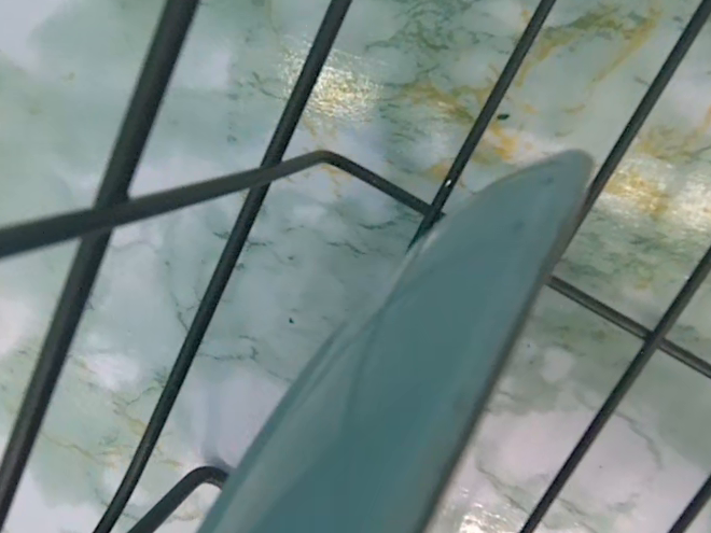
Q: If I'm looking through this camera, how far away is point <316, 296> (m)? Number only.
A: 0.193
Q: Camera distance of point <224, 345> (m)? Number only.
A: 0.201
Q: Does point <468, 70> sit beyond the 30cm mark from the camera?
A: No.
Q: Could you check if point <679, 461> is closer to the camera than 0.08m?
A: No.
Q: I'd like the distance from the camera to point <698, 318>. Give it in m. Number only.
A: 0.178
